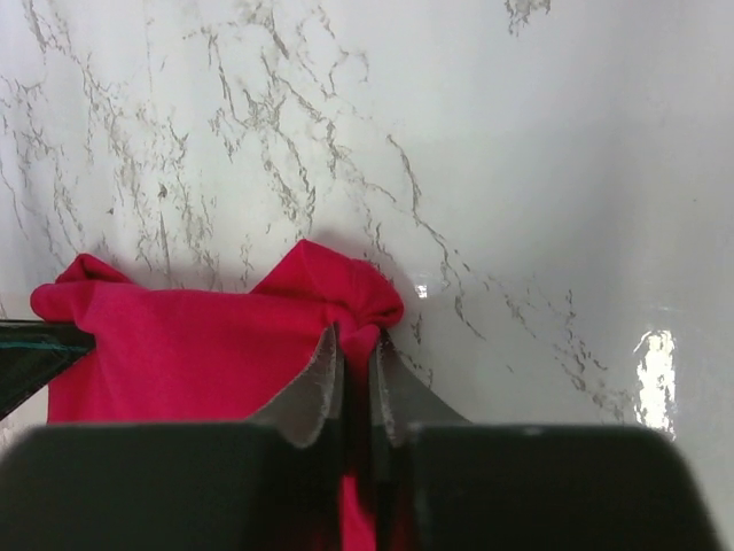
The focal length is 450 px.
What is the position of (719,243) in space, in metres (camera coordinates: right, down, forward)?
(0.087, -0.008, 0.109)

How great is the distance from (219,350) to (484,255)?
102 mm

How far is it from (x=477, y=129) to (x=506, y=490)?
4.67 inches

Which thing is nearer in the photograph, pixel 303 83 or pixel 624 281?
pixel 624 281

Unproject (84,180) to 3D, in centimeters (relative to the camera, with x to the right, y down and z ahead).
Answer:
(-13.7, -4.7, 21.7)

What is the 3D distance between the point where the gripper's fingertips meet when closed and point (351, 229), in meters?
0.04

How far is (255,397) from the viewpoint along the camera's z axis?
0.16 metres

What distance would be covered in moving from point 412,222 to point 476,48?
5.4cm

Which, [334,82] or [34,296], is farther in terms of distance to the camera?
[34,296]

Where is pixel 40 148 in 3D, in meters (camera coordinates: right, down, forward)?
(-0.168, -0.066, 0.230)

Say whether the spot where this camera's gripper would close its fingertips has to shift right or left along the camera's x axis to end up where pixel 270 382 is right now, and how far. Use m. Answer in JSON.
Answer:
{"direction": "left", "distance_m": 0.032}

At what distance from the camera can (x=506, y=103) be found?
0.418 ft

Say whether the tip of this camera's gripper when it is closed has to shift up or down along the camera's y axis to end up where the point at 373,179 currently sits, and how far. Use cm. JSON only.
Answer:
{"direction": "up", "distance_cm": 5.3}

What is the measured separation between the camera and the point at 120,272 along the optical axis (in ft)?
0.69

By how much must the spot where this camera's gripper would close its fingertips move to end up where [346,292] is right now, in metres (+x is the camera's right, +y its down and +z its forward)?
(-0.004, -0.016, -0.004)

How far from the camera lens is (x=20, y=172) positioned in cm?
24.1

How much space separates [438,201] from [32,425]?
277 millimetres

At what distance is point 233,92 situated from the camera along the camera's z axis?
17.0cm

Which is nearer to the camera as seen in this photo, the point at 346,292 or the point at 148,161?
the point at 346,292

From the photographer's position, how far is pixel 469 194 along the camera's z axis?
135mm

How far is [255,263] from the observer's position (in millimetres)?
175

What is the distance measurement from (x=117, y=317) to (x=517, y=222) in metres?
0.16

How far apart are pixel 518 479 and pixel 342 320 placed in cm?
11.5

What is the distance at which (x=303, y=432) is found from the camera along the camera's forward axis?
70mm

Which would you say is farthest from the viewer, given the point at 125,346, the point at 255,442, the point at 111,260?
the point at 111,260

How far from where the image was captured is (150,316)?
18.0cm

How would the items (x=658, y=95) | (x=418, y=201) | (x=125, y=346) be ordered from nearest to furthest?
1. (x=658, y=95)
2. (x=418, y=201)
3. (x=125, y=346)
